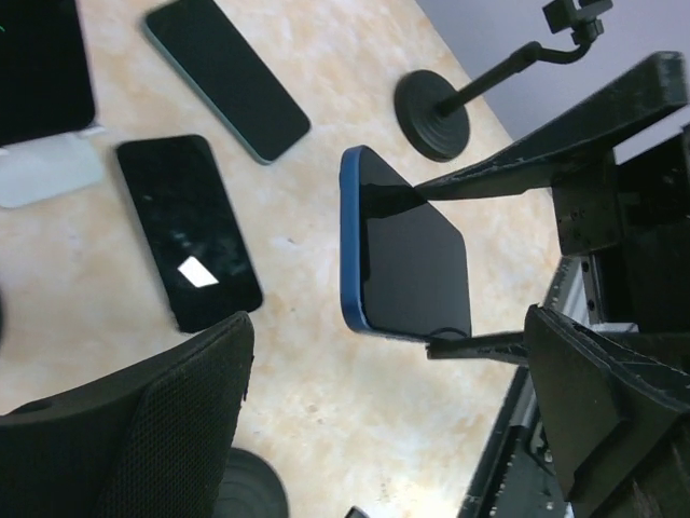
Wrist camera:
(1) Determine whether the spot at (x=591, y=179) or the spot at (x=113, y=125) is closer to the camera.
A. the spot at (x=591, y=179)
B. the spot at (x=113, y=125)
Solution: A. the spot at (x=591, y=179)
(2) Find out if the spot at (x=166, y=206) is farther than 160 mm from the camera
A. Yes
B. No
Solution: A. Yes
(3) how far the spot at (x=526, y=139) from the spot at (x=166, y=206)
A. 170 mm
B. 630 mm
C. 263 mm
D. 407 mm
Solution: C. 263 mm
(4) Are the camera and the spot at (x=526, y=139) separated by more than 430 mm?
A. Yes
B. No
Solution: B. No
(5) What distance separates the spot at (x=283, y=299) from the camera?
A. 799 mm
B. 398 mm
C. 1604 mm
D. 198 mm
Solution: B. 398 mm
